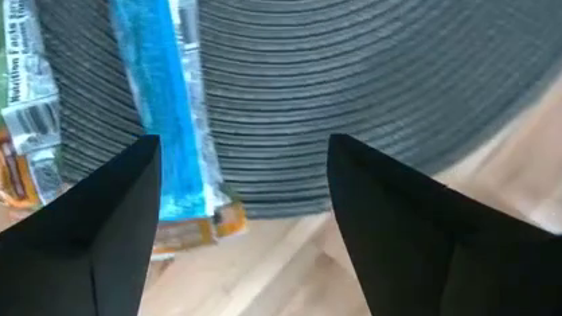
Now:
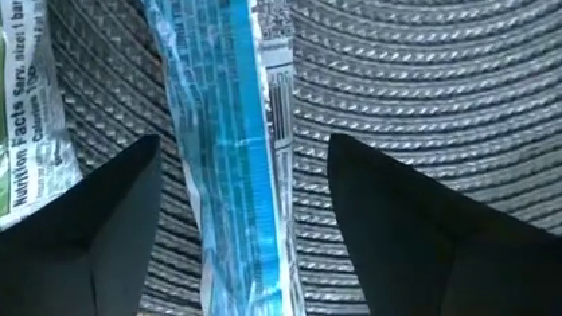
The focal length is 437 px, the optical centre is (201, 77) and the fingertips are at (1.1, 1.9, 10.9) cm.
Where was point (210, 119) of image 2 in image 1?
[139, 30]
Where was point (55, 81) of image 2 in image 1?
[37, 18]
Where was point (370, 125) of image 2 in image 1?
[260, 45]
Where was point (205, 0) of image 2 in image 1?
out of view
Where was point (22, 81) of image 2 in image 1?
[14, 9]
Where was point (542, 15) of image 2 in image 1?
out of view
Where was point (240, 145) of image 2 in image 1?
[159, 47]
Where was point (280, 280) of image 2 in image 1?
[196, 142]
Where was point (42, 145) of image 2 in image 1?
[29, 58]
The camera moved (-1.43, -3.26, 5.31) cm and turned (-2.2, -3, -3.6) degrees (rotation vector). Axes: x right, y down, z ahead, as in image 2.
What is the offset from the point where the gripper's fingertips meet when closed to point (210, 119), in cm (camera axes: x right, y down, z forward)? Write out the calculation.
Same point in image 1: (139, 30)
Lens distortion: small
With the camera's turn undone = (139, 30) rotated by (2.2, 3, 3.6) degrees = (166, 10)
Shift in y = 10 - 119 = -109 px
Pixels from centre = 10 - 77 = -67 px
Depth = (focal length · move down - pixels from centre · move ahead) / shift = (437 · (-3.26) - (-67) · 5.31) / (-109) = (-1424.62 - (-355.77)) / (-109) = -1068.85 / (-109) = 9.8 cm
Right of the camera = (x - centre x) · depth / focal length = (210 - 201) · 9.8 / 437 = 0.2 cm
Down from the camera = (y - centre y) · depth / focal length = (119 - 77) · 9.8 / 437 = 0.9 cm
From the fingertips = (right, down, depth) - fingertips = (0.2, 0.9, 9.8) - (1.1, 1.9, 10.9) = (-0.9, -1.0, -1.1) cm
Between the fingers? maybe
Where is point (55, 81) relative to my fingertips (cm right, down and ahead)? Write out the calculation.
Same point in image 1: (37, 18)
Lens distortion: small
With the camera's turn undone = (37, 18) rotated by (2.2, 3, 3.6) degrees = (66, -7)
Shift in y = -7 - 81 = -88 px
Pixels from centre = -7 - 77 = -84 px
Depth = (focal length · move down - pixels from centre · move ahead) / shift = (437 · (-3.26) - (-84) · 5.31) / (-88) = (-1424.62 - (-446.04)) / (-88) = -978.58 / (-88) = 11.1 cm
Right of the camera = (x - centre x) · depth / focal length = (55 - 201) · 11.1 / 437 = -3.7 cm
Down from the camera = (y - centre y) · depth / focal length = (81 - 77) · 11.1 / 437 = 0.1 cm
From the fingertips = (right, down, depth) - fingertips = (-3.7, 0.1, 11.1) - (1.1, 1.9, 10.9) = (-4.8, -1.8, 0.2) cm
Between the fingers? maybe
